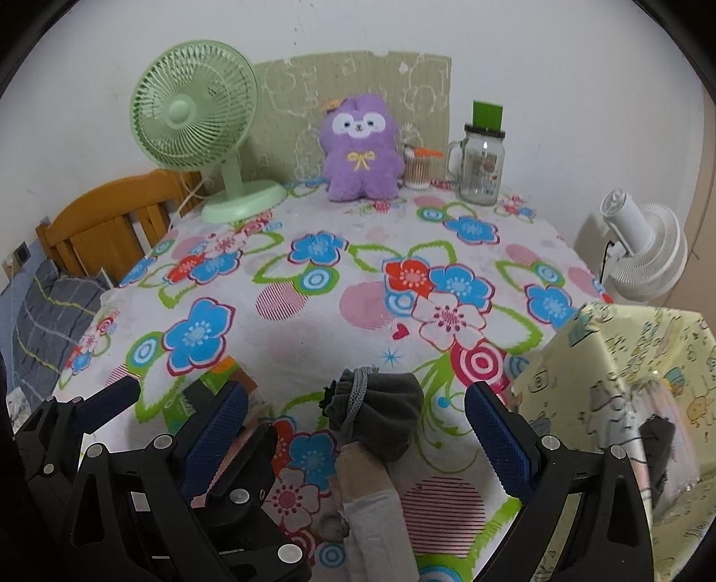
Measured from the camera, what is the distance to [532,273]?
28.0 centimetres

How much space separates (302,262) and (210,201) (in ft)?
1.011

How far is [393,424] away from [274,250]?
268 mm

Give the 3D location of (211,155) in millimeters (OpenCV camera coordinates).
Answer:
(-211, -223, 320)

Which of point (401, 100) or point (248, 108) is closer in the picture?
point (248, 108)

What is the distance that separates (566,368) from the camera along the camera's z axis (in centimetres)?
10.7

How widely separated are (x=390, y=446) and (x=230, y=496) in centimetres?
9.3

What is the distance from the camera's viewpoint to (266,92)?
40.7 cm

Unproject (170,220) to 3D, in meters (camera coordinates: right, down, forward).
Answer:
(-0.496, -0.233, 0.592)

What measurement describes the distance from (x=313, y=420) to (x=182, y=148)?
391mm

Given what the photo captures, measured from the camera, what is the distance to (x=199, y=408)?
0.484ft

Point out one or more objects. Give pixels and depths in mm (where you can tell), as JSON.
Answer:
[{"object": "purple plush toy", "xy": [360, 152], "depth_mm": 393}, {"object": "yellow cartoon-print cover", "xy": [627, 381]}, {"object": "grey drawstring pouch", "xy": [381, 417], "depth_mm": 137}, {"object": "white fan", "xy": [645, 251]}]

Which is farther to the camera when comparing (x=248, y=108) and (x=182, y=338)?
(x=248, y=108)

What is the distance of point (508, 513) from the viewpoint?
0.372ft

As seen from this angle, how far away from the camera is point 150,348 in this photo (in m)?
0.221

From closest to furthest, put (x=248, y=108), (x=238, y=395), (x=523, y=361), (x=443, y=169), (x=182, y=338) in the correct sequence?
(x=238, y=395)
(x=523, y=361)
(x=182, y=338)
(x=248, y=108)
(x=443, y=169)

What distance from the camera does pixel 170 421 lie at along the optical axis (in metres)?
0.141

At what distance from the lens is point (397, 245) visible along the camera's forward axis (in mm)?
328
